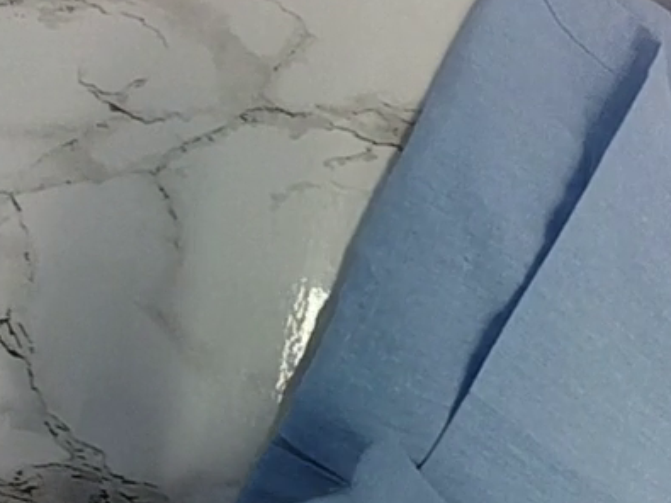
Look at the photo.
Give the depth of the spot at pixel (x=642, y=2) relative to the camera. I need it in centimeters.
20.8 cm.

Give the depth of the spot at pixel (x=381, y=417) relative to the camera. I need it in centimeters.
15.0 cm.

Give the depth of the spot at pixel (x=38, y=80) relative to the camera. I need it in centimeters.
14.9 cm.

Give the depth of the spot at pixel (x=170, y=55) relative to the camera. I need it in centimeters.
15.9 cm.

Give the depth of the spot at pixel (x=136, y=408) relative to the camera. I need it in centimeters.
13.7 cm.

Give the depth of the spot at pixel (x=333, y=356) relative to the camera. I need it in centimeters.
15.0 cm.

